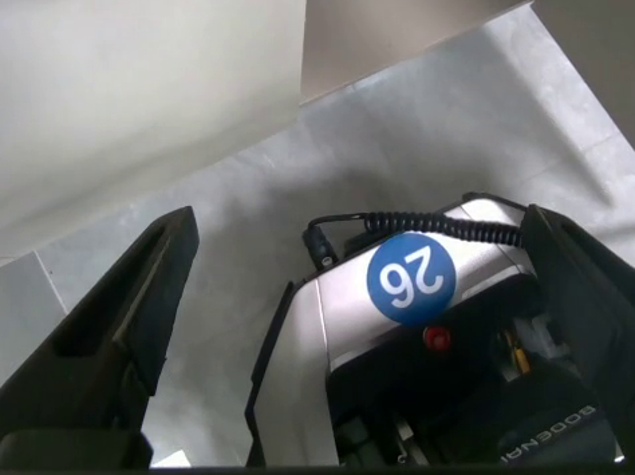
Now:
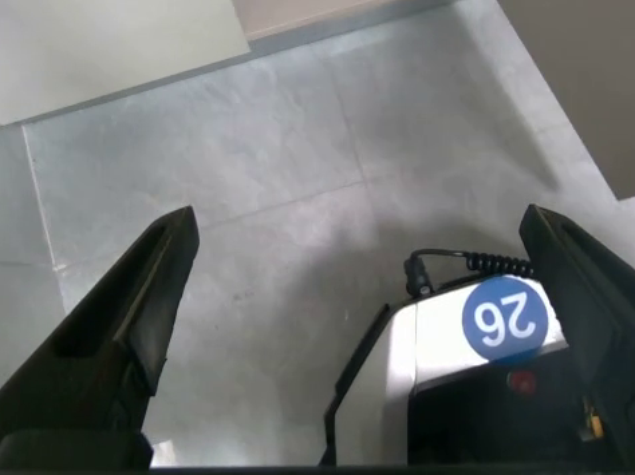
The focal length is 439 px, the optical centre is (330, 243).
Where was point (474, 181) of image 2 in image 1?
hidden
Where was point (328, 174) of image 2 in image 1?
hidden
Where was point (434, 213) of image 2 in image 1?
hidden
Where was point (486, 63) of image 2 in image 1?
[523, 84]
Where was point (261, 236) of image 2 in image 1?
hidden
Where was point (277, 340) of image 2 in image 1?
hidden
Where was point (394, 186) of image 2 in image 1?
hidden
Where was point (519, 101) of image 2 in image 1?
[560, 120]
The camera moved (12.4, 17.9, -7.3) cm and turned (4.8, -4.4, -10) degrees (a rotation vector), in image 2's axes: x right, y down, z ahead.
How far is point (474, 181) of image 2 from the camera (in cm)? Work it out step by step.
Same point in image 1: hidden, so can't triangulate
Depth by eye ~ 75.1 cm
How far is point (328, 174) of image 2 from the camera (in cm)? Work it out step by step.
Same point in image 1: hidden, so can't triangulate
Depth by eye ~ 75.1 cm
